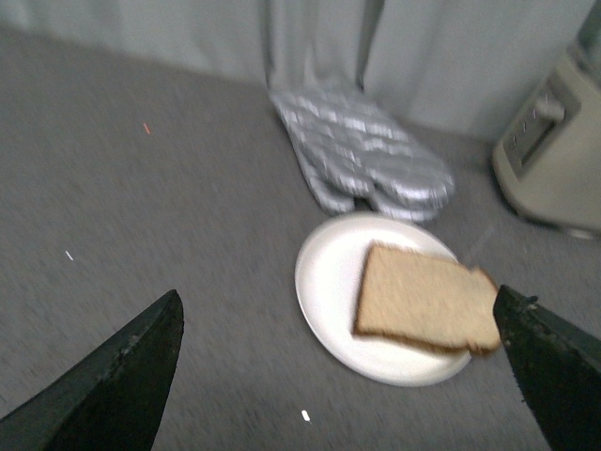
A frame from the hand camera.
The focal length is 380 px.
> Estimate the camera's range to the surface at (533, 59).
50.7 cm.
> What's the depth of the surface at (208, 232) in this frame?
40.3 cm.
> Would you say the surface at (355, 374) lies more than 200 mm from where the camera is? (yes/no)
Yes.
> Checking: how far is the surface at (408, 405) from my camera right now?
31.8 cm.
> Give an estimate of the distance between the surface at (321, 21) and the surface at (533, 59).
29.7 cm.
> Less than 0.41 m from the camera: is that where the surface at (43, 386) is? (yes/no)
Yes.
